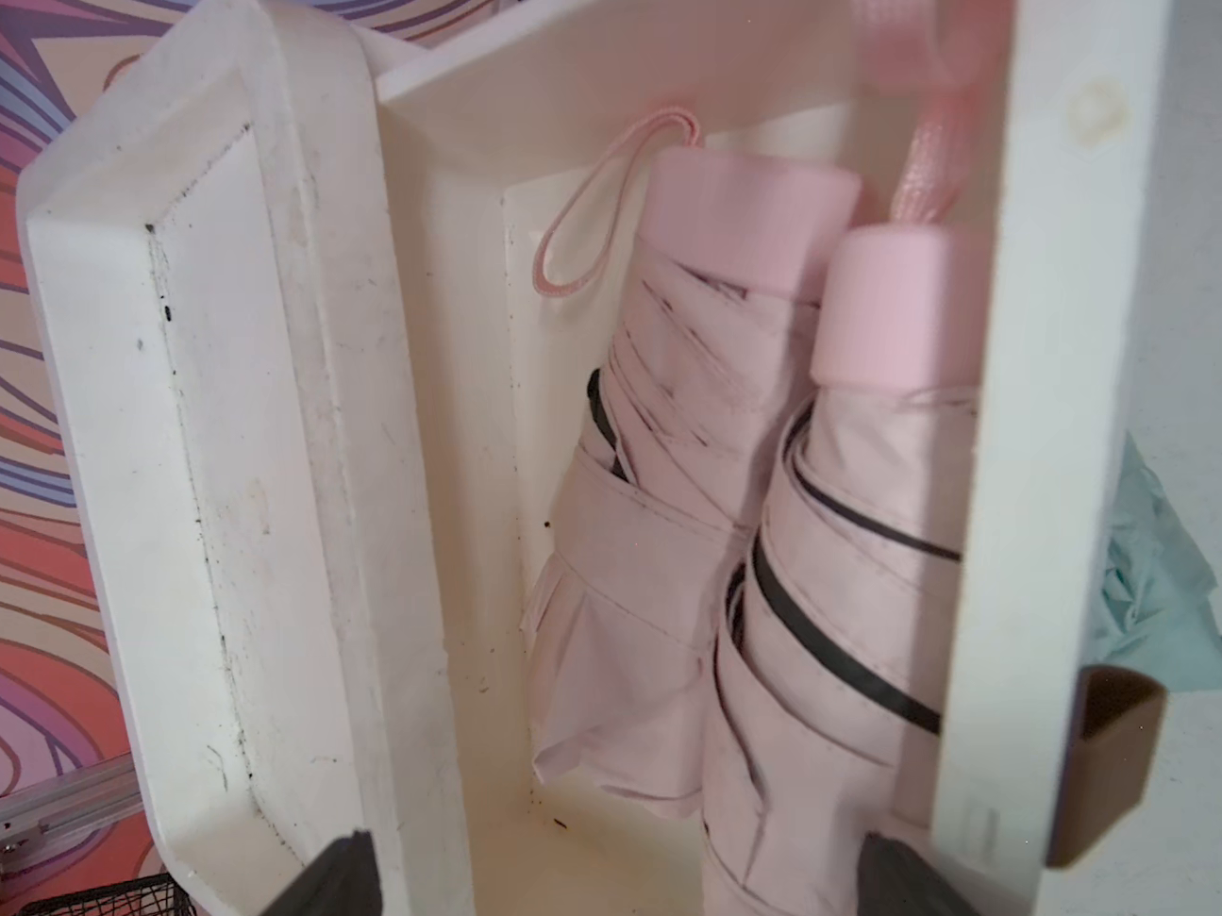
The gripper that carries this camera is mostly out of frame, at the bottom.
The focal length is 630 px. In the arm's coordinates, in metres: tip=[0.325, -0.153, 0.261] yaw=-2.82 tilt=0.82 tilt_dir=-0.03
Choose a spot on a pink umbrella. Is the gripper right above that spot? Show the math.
Pink umbrella: at (821, 668)
Where the gripper would land: (757, 764)
Offset right in the image ≈ 0.011 m
Offset up in the image ≈ 0.022 m
Image right, in the arm's axes = (cos(yaw), sin(yaw)) = (cos(-2.82), sin(-2.82)) = (-0.949, -0.316)
Image up, in the arm's axes = (-sin(yaw), cos(yaw)) = (0.316, -0.949)
Move = offset right × image right + offset up × image up = 0.011 × (-0.949, -0.316) + 0.022 × (0.316, -0.949) = (-0.003, -0.024) m
New position = tip + move = (0.325, -0.153) + (-0.003, -0.024) = (0.322, -0.177) m
Length of the move = √((-0.003)² + (-0.024)²) = 0.024 m
Lined up (within 0.02 m)? 0.024 ≥ 0.02, so no
